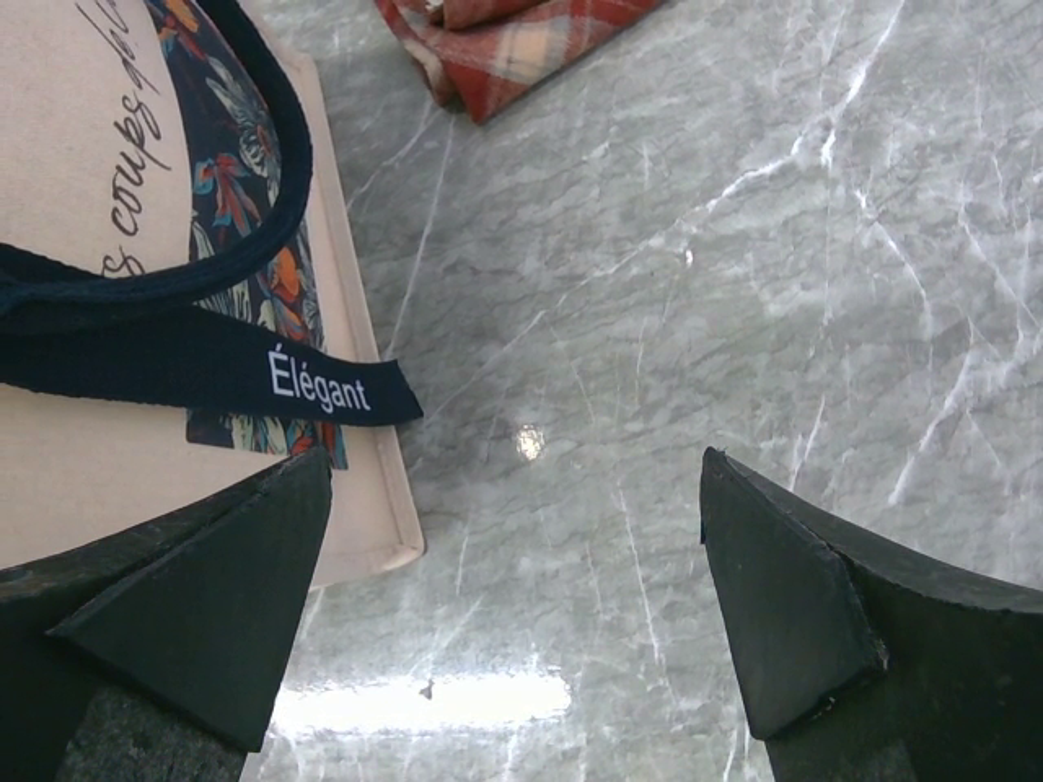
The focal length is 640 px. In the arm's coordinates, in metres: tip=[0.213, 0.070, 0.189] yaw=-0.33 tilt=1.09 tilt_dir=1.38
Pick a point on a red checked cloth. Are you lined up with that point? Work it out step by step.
Red checked cloth: pixel (483, 52)
Where the gripper would land, going straight down: (617, 492)
Offset right in the image ≈ -0.069 m
Offset up in the image ≈ 0.250 m
Image right, in the arm's axes = (cos(yaw), sin(yaw)) = (cos(-0.33), sin(-0.33)) = (0.946, -0.324)
Image up, in the arm's axes = (-sin(yaw), cos(yaw)) = (0.324, 0.946)
Move = offset right × image right + offset up × image up = -0.069 × (0.946, -0.324) + 0.250 × (0.324, 0.946) = (0.016, 0.259) m
New position = tip + move = (0.213, 0.070) + (0.016, 0.259) = (0.229, 0.329) m
Distance to move = √(0.016² + 0.259²) = 0.259 m
Lined up (within 0.02 m)? 0.259 ≥ 0.02, so no
